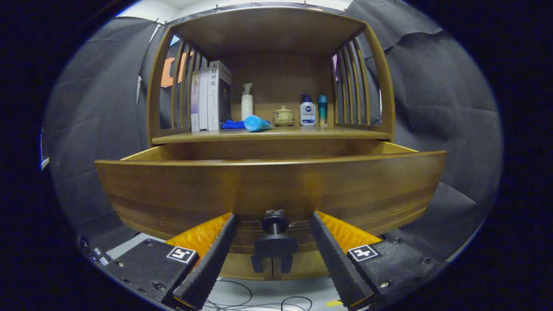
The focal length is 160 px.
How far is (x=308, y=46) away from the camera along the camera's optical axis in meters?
0.442

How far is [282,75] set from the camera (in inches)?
21.81

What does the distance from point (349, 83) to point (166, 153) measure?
583 mm

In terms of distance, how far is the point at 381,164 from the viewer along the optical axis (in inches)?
5.31

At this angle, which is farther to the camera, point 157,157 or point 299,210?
point 157,157

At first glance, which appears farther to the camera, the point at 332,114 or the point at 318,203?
the point at 332,114

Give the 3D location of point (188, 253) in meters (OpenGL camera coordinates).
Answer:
(-0.051, -0.066, -0.062)

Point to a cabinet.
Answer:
(269, 73)

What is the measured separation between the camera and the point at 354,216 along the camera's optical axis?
5.97 inches

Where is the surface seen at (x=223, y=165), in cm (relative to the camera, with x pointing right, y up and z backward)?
(-4.4, -1.0, -12.5)

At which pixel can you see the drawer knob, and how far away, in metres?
[275, 221], 0.129 metres

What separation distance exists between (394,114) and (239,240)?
381 millimetres

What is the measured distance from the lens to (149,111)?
248 millimetres

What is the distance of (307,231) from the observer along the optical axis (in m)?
0.151

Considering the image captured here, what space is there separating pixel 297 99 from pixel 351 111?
0.224 m

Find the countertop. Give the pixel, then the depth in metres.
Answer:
(269, 134), 0.269 metres

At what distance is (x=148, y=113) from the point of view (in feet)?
0.815

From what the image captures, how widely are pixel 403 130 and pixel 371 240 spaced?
3.116ft

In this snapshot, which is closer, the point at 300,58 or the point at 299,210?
the point at 299,210

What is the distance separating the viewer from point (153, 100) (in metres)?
0.254
